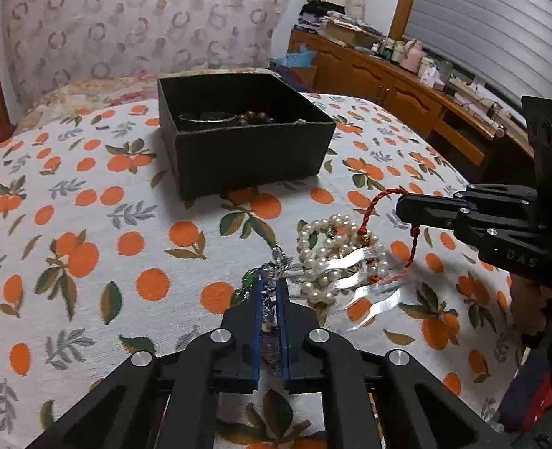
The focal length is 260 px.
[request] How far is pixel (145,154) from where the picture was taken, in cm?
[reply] 21.3 centimeters
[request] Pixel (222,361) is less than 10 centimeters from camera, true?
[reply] yes
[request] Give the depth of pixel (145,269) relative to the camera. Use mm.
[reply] 142 millimeters
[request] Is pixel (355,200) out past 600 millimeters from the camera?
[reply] no
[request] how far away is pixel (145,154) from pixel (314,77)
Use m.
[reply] 1.964 meters
